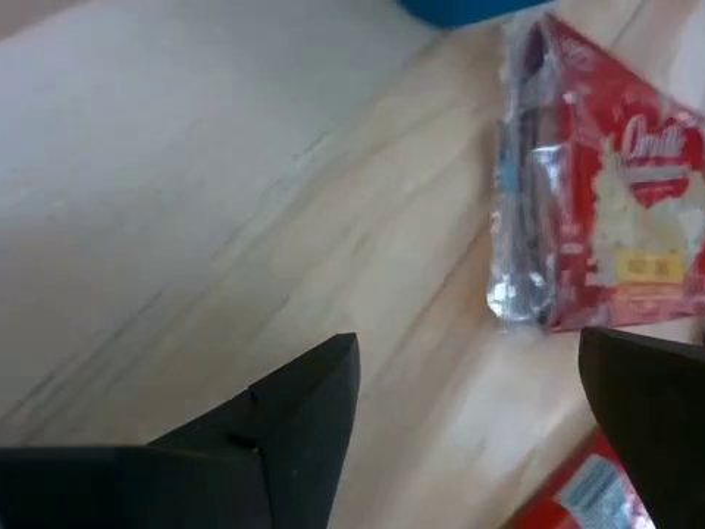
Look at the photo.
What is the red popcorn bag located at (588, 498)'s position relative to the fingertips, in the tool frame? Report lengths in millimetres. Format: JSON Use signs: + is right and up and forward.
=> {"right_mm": 50, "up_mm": -83, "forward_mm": 38}
